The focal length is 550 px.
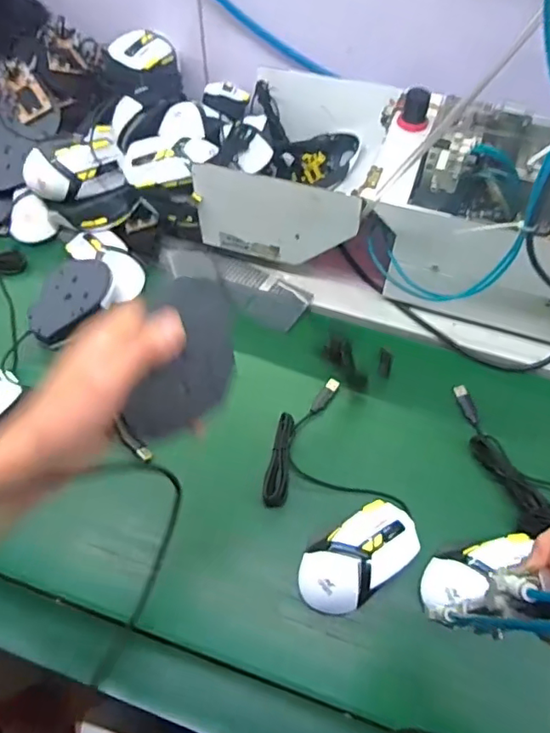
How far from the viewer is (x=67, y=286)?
0.661 metres

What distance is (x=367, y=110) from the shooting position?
75.2 centimetres

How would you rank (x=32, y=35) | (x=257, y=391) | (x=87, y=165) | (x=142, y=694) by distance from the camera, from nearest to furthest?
1. (x=142, y=694)
2. (x=257, y=391)
3. (x=87, y=165)
4. (x=32, y=35)

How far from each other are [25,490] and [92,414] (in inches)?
2.34

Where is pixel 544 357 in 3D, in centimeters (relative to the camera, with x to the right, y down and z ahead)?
(31.8, -1.0, 64.3)

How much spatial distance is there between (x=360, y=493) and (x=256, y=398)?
153 millimetres

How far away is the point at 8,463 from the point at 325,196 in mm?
424

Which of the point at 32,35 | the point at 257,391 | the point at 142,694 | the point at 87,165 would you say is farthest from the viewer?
the point at 32,35

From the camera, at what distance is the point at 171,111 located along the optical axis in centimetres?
72.6

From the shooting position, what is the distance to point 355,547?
500mm

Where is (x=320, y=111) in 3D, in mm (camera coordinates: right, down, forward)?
(63, -350, 763)

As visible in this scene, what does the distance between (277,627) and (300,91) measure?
0.666m

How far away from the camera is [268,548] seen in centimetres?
55.0

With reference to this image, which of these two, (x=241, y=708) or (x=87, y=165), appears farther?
(x=87, y=165)

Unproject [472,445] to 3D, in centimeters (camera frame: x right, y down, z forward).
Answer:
(21.3, 8.5, 58.7)

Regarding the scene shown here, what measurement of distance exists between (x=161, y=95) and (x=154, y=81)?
0.063 feet

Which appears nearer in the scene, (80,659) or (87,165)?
(80,659)

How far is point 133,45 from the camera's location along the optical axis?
0.735 metres

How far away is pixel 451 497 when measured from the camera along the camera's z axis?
55.4 cm

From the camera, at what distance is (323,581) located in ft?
1.633

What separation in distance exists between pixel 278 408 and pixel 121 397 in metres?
0.292

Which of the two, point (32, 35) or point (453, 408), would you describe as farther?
point (32, 35)

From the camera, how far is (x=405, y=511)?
21.90 inches
